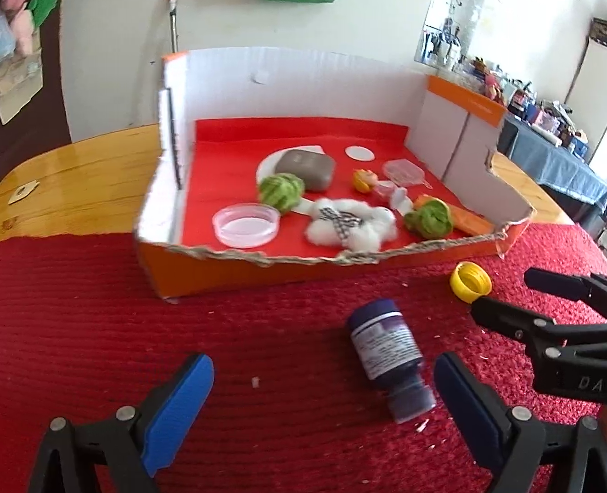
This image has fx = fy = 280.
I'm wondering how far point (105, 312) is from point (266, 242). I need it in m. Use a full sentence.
As the crow flies, point (266, 242) to point (105, 312) is 0.112 m.

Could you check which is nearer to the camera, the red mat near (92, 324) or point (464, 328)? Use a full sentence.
Looking at the red mat near (92, 324) and point (464, 328), the camera sits closer to the red mat near (92, 324).

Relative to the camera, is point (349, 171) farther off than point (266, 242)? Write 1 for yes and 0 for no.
1

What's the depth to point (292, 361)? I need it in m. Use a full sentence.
Relative to the camera, point (292, 361) sits at a depth of 0.132 m.

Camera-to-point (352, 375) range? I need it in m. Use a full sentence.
From where the picture was taken, point (352, 375) is about 0.130 m away.

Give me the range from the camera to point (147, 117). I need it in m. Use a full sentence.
From the viewpoint of this photo, point (147, 117) is 1.111 m away.

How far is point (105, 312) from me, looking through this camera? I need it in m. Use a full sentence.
Along the camera's viewing axis, point (105, 312) is 0.137 m out.

